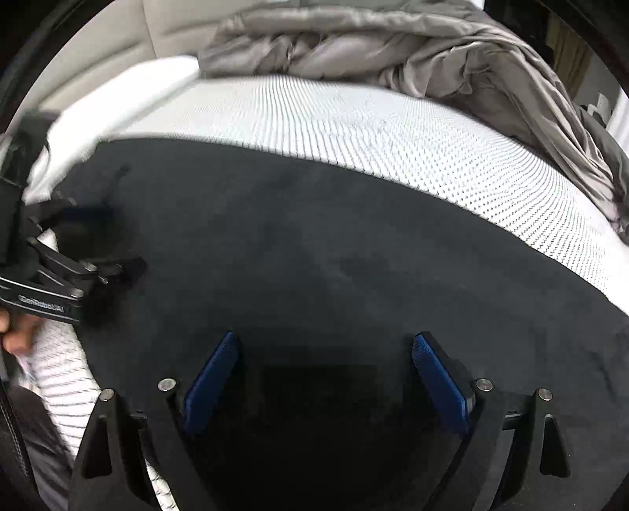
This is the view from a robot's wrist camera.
(1) Farther one, point (425, 118) or point (368, 355)?
Solution: Point (425, 118)
(2) Farther one, point (203, 130) or point (135, 357)?
Solution: Point (203, 130)
(3) Farther one, point (437, 362) or point (334, 129)?
Solution: Point (334, 129)
(4) Taking depth into account, what's the distance between point (203, 130) and point (334, 129)?
Solution: ~21.6 cm
(5) What's the distance to point (417, 133) from the camera position?
Solution: ~33.4 cm
(6) If I drew a straight line from point (368, 355) to point (425, 118), how long would it be?
Solution: ~46.0 cm
(7) How far is point (437, 362) located from point (417, 133)?
Solution: ~37.9 cm
